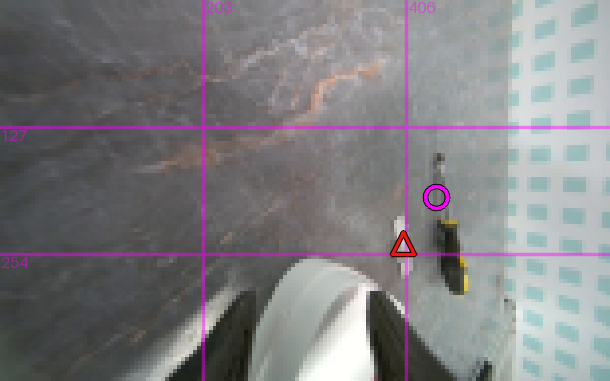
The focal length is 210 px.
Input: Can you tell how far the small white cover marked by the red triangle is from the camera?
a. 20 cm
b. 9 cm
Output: a. 20 cm
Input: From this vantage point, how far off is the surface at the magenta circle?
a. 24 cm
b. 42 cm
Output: a. 24 cm
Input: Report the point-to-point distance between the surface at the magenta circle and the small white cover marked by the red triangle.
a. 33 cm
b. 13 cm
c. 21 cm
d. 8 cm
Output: d. 8 cm
